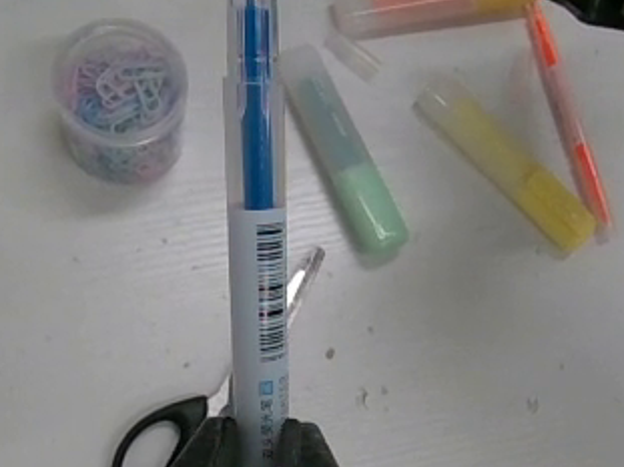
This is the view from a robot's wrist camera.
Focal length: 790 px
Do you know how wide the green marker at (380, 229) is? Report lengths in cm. It measures about 2.5 cm.
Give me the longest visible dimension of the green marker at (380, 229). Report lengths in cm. 12.0 cm or so.
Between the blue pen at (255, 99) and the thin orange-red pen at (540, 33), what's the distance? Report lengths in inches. Somewhere around 14.9 in.
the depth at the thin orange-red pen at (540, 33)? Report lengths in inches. 17.4 in from the camera.
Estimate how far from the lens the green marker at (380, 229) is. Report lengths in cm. Around 39.3 cm.
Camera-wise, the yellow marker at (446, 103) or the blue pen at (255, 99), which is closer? The blue pen is nearer the lens.
